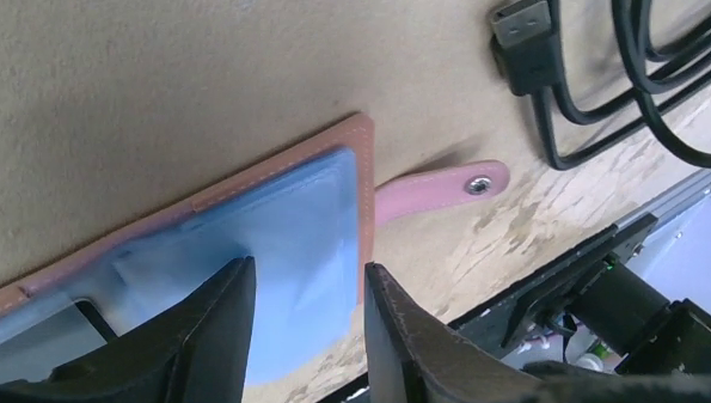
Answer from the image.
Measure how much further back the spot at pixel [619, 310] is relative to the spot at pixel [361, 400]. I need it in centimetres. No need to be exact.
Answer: 11 centimeters
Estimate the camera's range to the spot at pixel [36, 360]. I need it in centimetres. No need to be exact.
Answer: 13 centimeters
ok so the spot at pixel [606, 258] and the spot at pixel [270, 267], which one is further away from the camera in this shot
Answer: the spot at pixel [606, 258]
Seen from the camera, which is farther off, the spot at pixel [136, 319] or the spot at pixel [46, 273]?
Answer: the spot at pixel [136, 319]
